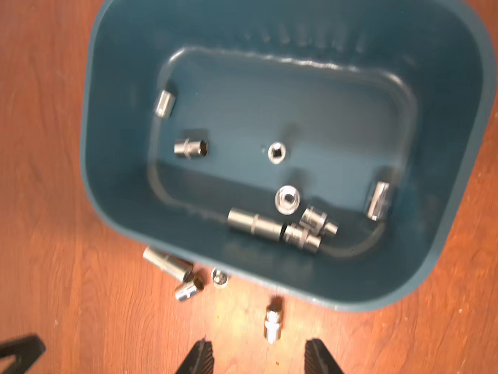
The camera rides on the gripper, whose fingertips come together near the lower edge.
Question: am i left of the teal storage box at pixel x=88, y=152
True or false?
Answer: False.

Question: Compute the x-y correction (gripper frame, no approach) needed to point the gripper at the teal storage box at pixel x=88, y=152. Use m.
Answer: 0.133 m left, 0.046 m up.

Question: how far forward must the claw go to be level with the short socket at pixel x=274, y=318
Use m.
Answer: ~0.093 m.

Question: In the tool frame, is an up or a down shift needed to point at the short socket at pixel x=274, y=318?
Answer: Down.

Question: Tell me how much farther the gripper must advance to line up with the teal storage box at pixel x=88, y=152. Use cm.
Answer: ~12.2 cm.

